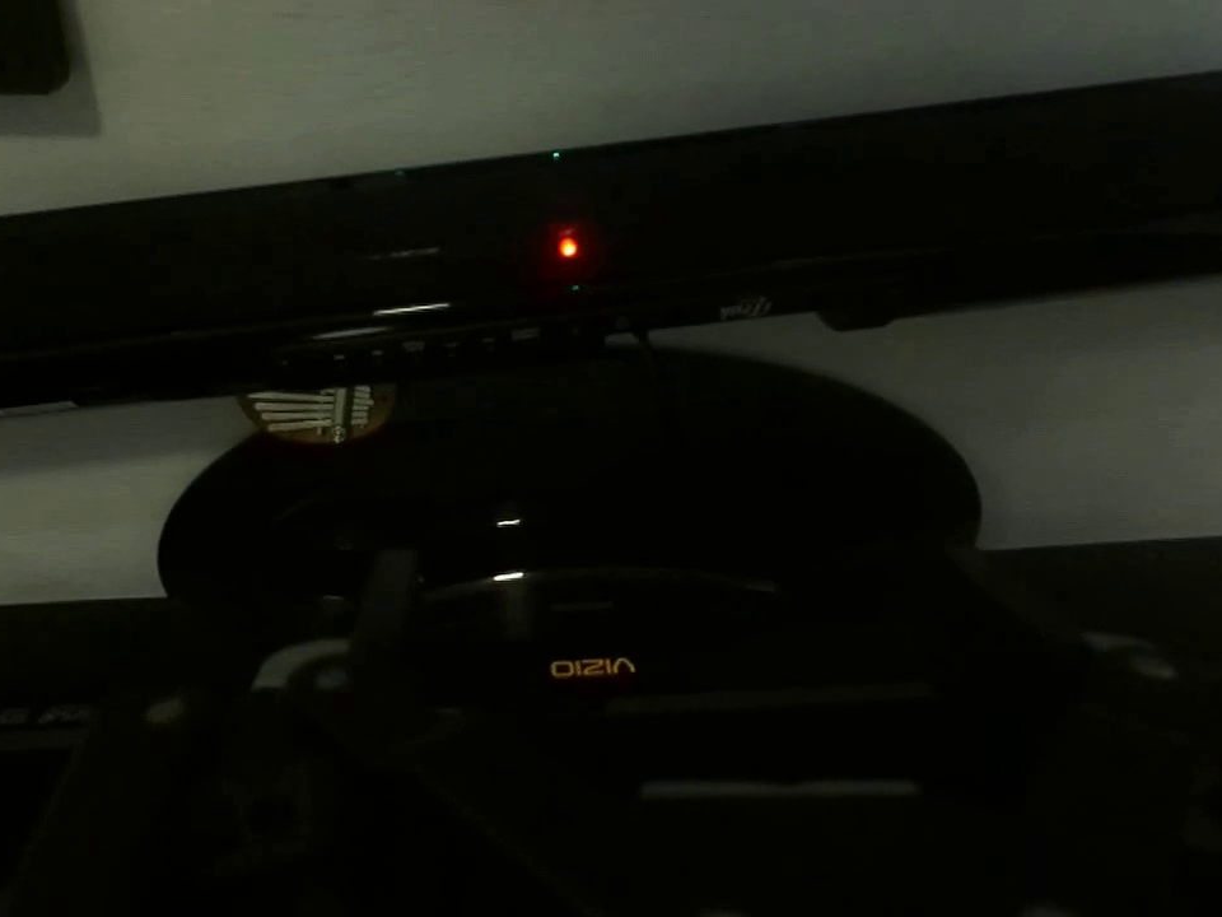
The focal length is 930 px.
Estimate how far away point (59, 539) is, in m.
0.476
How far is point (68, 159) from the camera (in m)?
0.364
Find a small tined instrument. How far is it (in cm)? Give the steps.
Pixel: (325, 413)
Endpoints: (251, 420), (391, 412)
Size in the image = sqrt((391 - 251)**2 + (420 - 412)**2) = 140 px
Real size ~ 6.3 cm
Distance = focal length * real size / size in the image = 930 * 6.3 / 140 = 41.9 cm
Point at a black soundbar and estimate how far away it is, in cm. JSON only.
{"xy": [190, 275], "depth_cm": 32.9}
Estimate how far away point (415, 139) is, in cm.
36.2
